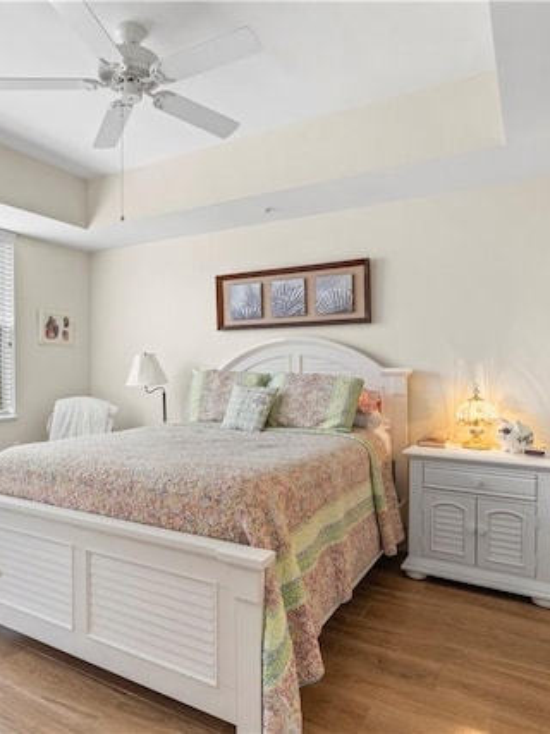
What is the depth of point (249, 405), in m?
3.080
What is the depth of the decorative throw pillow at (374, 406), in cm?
313.7
